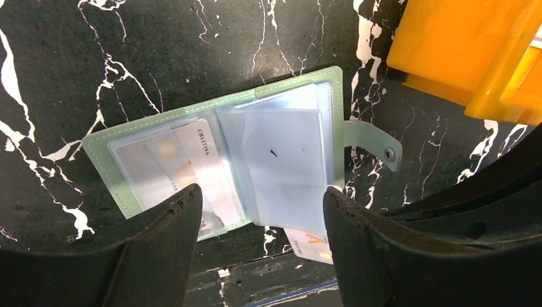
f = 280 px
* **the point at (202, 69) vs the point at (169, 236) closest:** the point at (169, 236)
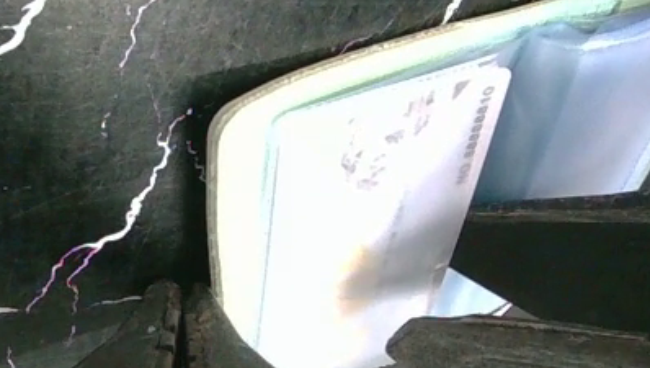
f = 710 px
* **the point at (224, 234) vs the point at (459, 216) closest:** the point at (224, 234)
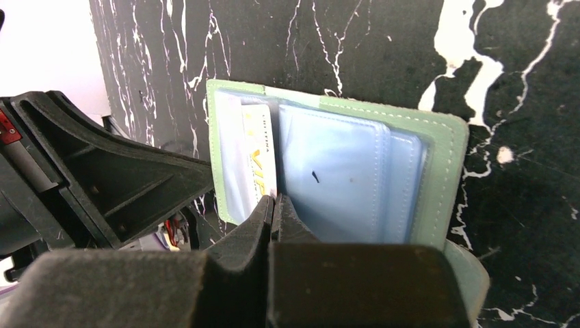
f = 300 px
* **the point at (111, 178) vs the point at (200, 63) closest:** the point at (111, 178)
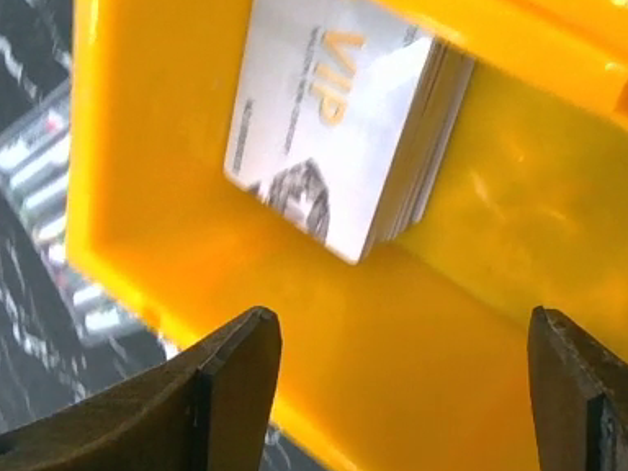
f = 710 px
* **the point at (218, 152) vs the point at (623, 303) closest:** the point at (623, 303)
